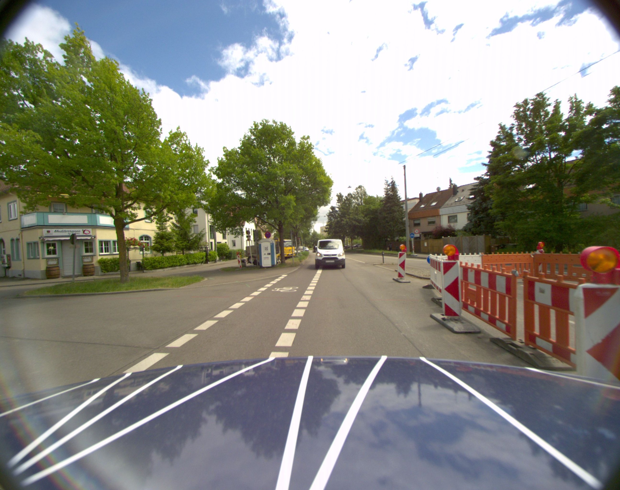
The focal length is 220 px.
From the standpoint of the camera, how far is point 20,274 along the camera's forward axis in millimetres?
17930

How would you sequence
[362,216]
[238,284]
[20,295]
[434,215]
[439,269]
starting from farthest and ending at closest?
[362,216] > [434,215] > [20,295] > [238,284] > [439,269]

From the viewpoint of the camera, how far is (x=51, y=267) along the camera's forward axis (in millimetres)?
16399

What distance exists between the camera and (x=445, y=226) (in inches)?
1352

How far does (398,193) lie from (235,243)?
37345 mm

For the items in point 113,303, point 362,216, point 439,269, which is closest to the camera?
point 439,269

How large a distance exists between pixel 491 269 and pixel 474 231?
642 inches

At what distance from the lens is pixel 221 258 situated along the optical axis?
129ft

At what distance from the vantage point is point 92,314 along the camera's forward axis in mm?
6334

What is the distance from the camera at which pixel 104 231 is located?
18.3 metres

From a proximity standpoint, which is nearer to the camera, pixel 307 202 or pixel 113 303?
pixel 113 303

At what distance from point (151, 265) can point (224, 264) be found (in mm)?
8921

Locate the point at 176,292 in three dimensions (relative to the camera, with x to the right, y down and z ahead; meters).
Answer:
(-5.48, 1.81, 8.85)

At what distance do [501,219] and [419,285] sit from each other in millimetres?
16687

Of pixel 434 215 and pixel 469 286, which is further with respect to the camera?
pixel 434 215

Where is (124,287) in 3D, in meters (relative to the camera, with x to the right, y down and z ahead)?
(-8.85, 1.91, 10.33)

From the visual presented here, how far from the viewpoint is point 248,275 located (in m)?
13.2

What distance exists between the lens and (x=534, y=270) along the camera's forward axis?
8.00m

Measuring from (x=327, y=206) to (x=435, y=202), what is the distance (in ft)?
94.4

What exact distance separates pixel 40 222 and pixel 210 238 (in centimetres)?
2001

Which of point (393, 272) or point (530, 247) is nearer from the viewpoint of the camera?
point (393, 272)

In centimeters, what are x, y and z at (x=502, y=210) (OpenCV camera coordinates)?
(1421, -272, 1618)

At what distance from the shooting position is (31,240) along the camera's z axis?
1672cm
